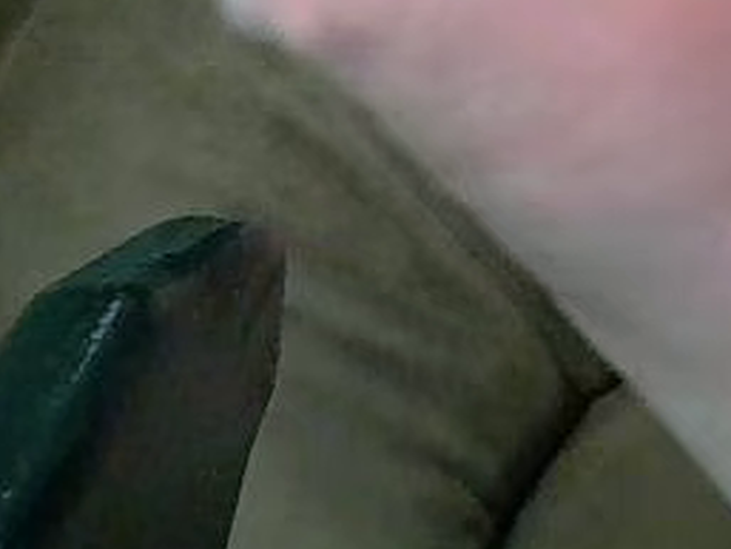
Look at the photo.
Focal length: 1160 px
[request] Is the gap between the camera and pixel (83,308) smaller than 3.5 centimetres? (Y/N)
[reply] N
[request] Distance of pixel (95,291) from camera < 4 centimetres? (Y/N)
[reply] N
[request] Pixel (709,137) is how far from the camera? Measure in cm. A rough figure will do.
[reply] Approximately 23 centimetres
